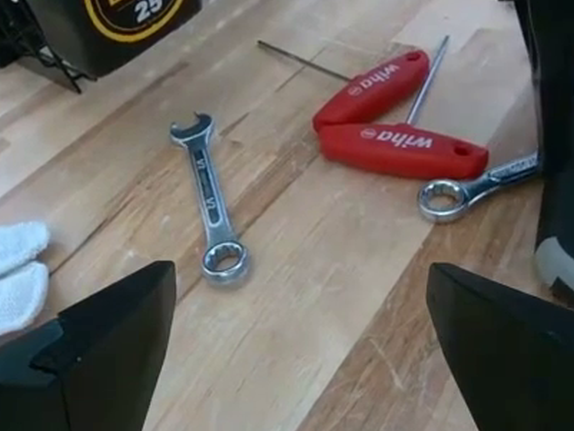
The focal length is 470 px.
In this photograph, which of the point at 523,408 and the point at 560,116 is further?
the point at 560,116

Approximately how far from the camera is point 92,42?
21.1 centimetres

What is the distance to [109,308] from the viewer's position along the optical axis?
0.078m

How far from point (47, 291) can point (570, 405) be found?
0.698ft

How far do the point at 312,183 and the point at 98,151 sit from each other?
14.2 centimetres

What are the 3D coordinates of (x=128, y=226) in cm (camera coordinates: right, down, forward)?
(-8.2, 0.6, 23.4)

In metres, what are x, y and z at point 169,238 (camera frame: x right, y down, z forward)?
(-0.058, 0.011, 0.225)

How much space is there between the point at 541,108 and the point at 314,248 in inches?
4.17

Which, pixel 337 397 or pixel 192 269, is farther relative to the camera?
pixel 192 269

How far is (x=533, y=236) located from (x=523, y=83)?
10.5 cm

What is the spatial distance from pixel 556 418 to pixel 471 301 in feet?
0.078

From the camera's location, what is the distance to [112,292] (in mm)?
85

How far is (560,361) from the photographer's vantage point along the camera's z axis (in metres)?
0.068

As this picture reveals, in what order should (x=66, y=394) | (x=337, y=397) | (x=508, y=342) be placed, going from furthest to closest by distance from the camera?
1. (x=337, y=397)
2. (x=508, y=342)
3. (x=66, y=394)

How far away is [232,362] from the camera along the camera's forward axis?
0.178 meters

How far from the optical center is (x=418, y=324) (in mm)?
177

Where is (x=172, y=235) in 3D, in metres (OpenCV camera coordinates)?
(-0.057, 0.010, 0.226)

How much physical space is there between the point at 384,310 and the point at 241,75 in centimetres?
19.6

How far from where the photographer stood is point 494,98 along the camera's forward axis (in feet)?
0.825

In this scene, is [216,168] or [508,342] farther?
[216,168]

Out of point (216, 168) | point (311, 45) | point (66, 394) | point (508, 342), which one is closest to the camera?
point (66, 394)

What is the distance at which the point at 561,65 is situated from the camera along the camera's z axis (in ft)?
0.568

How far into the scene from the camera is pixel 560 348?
68mm
